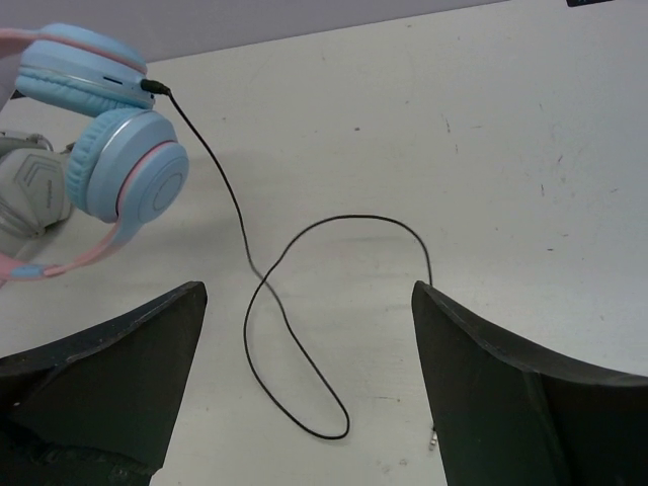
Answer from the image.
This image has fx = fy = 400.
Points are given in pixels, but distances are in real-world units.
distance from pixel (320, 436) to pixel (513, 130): 0.38 m
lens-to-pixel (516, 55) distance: 0.50 m
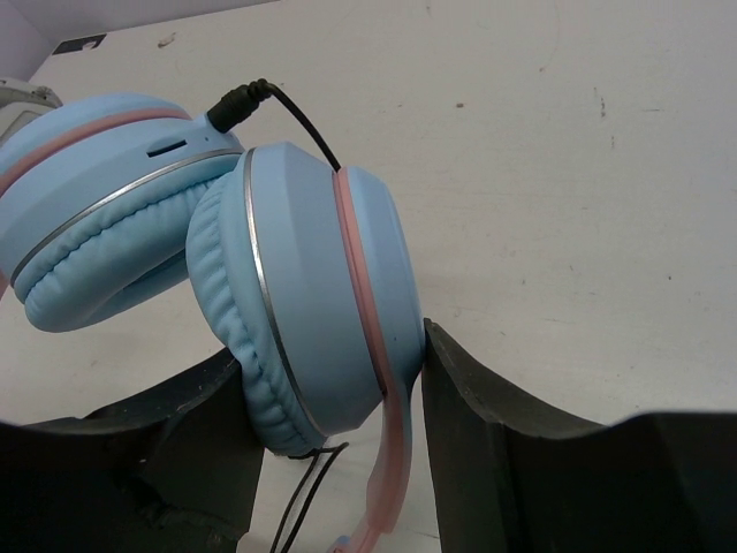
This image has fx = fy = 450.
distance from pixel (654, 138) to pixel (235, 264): 0.33 m
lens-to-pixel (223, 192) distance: 0.11 m
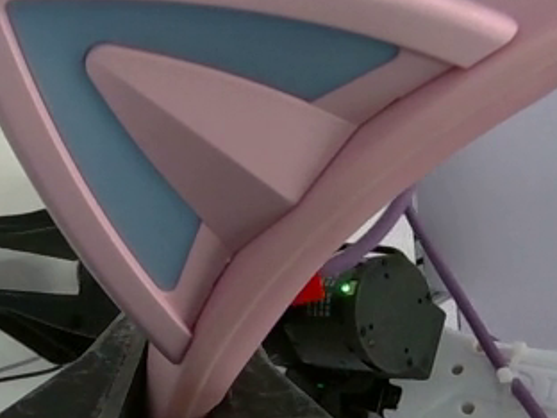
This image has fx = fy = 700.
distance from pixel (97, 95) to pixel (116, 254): 0.02 m
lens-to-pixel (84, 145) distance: 0.07 m
